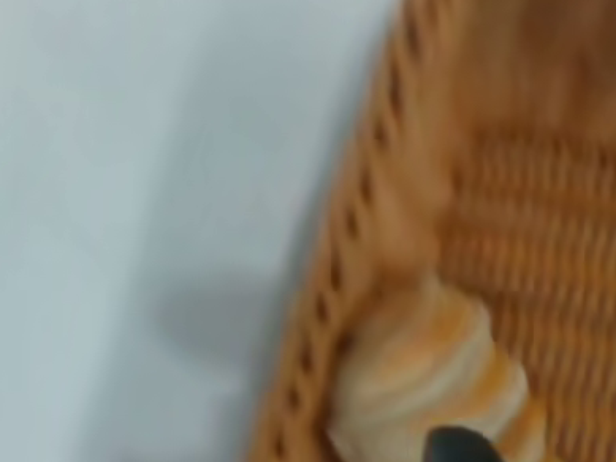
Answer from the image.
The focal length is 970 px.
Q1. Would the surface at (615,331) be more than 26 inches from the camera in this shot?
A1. nope

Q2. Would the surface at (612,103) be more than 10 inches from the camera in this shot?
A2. yep

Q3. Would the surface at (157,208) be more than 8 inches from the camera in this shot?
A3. yep

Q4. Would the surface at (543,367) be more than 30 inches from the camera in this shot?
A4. nope

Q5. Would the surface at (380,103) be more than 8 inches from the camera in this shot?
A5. yep

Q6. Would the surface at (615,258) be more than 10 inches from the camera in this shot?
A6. yep

